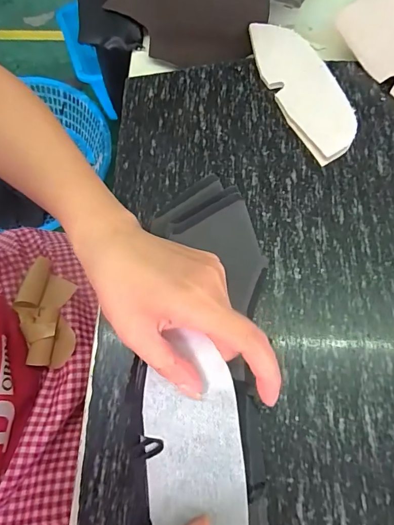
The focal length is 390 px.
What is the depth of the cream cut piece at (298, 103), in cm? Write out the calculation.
Edges: (259, 23), (342, 156)
Physical span ≈ 14.8 cm
Span in pixels = √((342 − 259)² + (156 − 23)²) = 157 px
Distance = focal length × physical span ÷ span in pixels = 390 × 14.8 ÷ 157 = 36.8 cm
